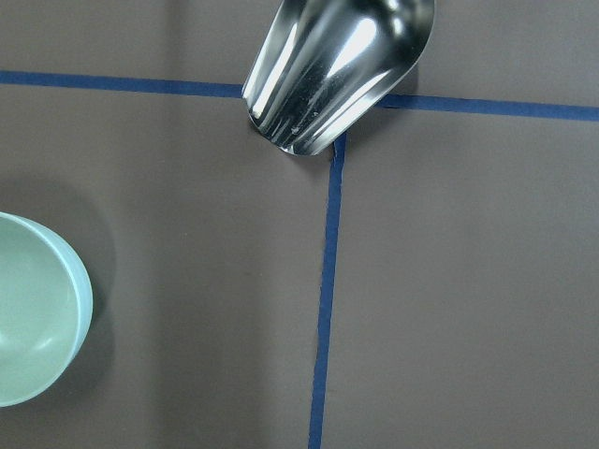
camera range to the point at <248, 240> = 33.5 cm
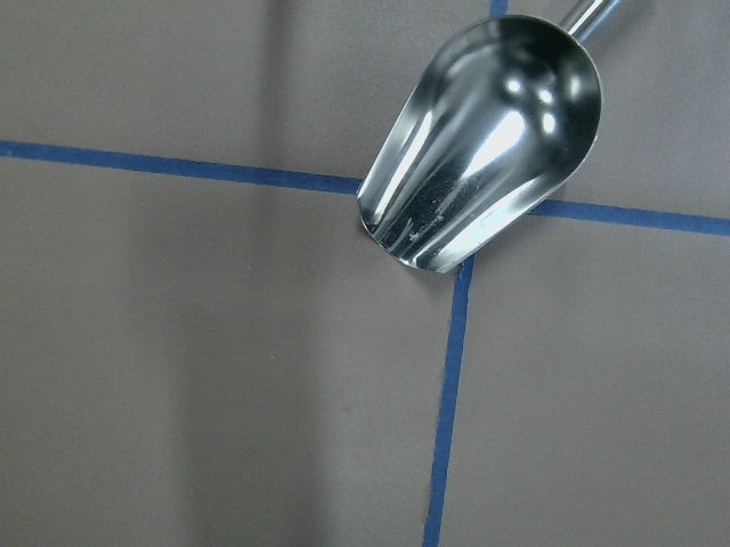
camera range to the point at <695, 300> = 32.4 cm
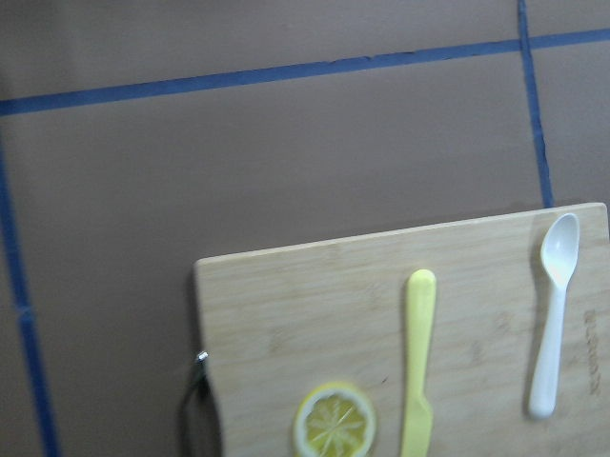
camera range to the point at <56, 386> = 30.5 cm
